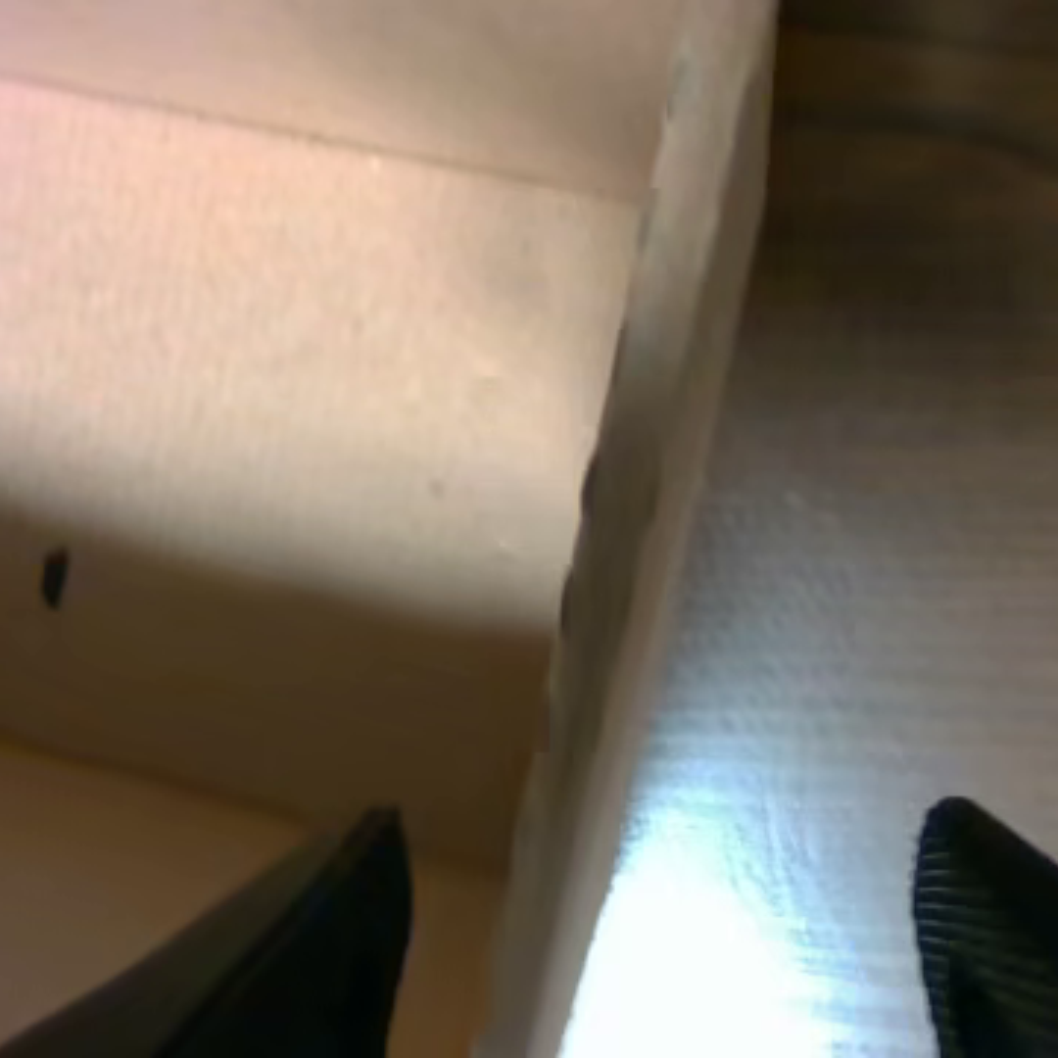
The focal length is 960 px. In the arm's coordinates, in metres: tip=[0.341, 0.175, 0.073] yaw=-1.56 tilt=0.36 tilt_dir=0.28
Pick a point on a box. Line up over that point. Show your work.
Box: pixel (227, 280)
Spot straight below the gripper: (705, 677)
Error right in the image ≈ -0.090 m
Error up in the image ≈ 0.074 m
Image right, in the arm's axes = (cos(yaw), sin(yaw)) = (cos(-1.56), sin(-1.56)) = (0.011, -1.000)
Image up, in the arm's axes = (-sin(yaw), cos(yaw)) = (1.000, 0.011)
Move = error right × image right + error up × image up = -0.090 × (0.011, -1.000) + 0.074 × (1.000, 0.011) = (0.073, 0.091) m
Goal = tip + move = (0.341, 0.175) + (0.073, 0.091) = (0.414, 0.266) m
Distance to move = √(0.073² + 0.091²) = 0.117 m
Lined up before the move (within 0.02 m)? 0.117 ≥ 0.02, so no
